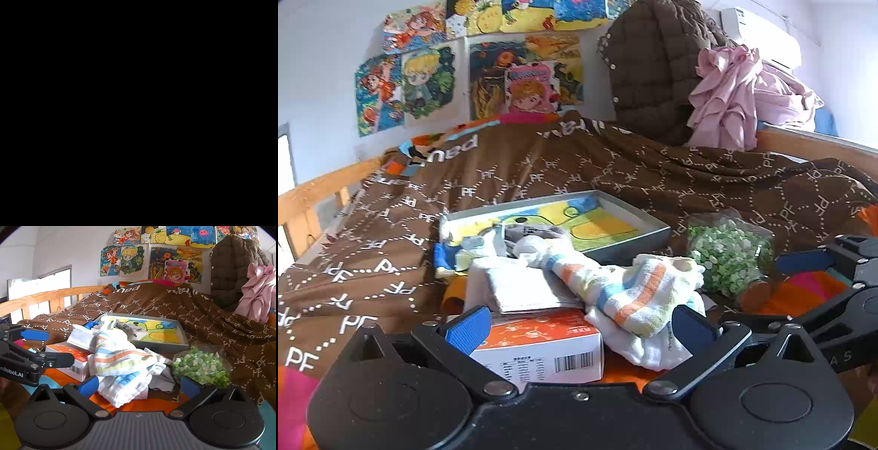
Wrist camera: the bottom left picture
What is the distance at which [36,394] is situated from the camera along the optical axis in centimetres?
5.9

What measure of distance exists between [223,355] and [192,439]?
275 mm

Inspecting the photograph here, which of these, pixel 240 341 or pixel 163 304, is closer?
pixel 240 341

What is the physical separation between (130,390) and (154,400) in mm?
60

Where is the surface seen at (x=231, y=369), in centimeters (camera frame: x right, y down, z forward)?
(18.1, 4.7, 20.2)

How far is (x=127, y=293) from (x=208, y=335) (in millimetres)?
569

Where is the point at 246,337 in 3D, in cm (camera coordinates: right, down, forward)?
(36.4, -2.8, 32.0)

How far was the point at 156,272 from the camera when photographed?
110.0 centimetres

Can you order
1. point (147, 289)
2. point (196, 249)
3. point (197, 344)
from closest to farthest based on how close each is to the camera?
point (197, 344), point (147, 289), point (196, 249)

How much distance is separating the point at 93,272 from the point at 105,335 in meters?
1.359

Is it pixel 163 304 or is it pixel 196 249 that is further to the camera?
pixel 196 249

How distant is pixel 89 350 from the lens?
263 mm

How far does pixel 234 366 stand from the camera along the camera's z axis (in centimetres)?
26.5

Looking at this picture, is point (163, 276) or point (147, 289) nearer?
point (147, 289)

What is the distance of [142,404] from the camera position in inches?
8.78

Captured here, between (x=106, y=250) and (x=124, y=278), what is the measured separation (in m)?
0.420

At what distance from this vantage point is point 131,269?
114.8 cm

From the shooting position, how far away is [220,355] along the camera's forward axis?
259 millimetres

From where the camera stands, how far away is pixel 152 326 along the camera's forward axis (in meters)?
0.563

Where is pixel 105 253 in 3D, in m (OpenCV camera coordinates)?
(-0.386, -1.034, 1.124)

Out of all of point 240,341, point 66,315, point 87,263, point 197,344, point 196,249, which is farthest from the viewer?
point 87,263

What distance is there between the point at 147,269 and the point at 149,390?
1210mm

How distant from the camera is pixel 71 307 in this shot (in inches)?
27.27
